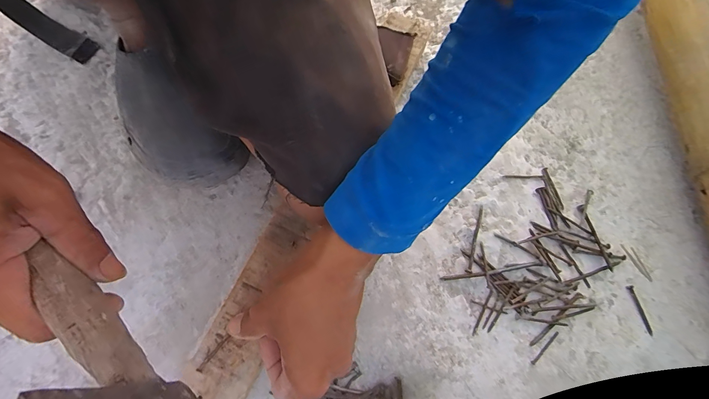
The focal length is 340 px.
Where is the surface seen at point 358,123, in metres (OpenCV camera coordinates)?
(0.003, -0.050, 0.224)

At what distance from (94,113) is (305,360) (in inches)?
15.34

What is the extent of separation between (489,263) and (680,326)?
0.191 metres

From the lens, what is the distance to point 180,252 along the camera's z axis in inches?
13.57

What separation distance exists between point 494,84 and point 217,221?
0.297 meters

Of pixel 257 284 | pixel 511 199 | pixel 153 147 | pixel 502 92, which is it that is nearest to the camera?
pixel 502 92

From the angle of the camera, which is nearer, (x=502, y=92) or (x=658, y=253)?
(x=502, y=92)

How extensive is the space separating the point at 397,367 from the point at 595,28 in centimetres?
29.4

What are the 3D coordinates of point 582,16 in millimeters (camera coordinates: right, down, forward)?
(95, -76, 142)

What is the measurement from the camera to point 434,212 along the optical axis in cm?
20.8

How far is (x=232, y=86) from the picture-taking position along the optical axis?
239 millimetres

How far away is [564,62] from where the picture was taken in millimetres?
154

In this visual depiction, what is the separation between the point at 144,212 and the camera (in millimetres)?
356

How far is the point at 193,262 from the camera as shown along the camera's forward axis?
0.341 meters

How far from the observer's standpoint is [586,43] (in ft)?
0.493

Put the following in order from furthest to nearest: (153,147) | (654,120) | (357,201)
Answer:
(654,120) > (153,147) > (357,201)

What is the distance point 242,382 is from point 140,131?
10.25 inches

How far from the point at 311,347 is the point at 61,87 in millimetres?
445

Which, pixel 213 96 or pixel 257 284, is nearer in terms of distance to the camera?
pixel 213 96

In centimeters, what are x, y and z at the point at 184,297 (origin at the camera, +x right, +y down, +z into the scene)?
(-16.4, 9.5, 33.0)

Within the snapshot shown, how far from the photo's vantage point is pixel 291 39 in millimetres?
223

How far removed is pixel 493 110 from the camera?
0.539ft

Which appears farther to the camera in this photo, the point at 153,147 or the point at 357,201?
the point at 153,147
